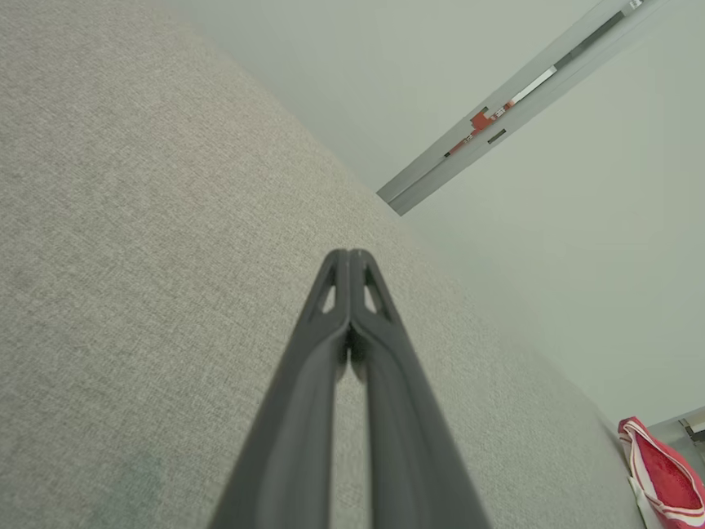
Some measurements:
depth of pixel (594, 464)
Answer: About 476 mm.
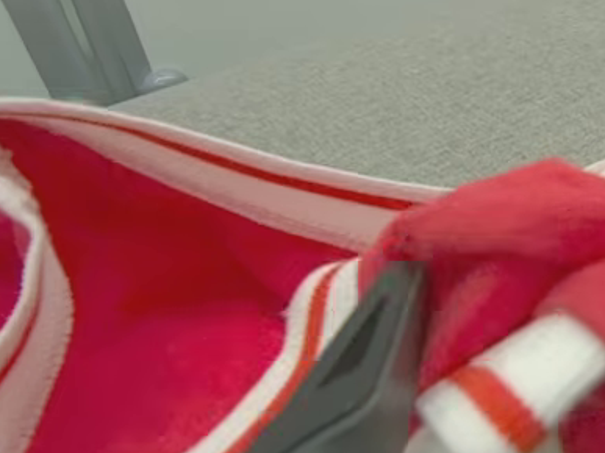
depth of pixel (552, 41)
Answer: About 349 mm.
